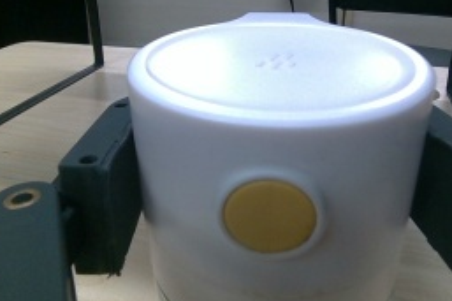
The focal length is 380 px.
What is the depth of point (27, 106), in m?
0.375
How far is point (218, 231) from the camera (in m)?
0.070
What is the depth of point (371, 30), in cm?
129.6
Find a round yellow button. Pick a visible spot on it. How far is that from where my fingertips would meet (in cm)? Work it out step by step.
Where the fingertips would meet: at (262, 124), depth: about 11.2 cm
Round yellow button: at (269, 215), depth: about 6.6 cm
Ahead = object depth - fingertip depth = 6.6 - 11.2 = -4.6 cm
Right of the fingertips: about -0.2 cm
Down from the fingertips: about 1.2 cm
Straight-line distance = sqrt(ahead^2 + right^2 + down^2) = sqrt((-4.6)^2 + (-0.2)^2 + 1.2^2) = 4.8 cm
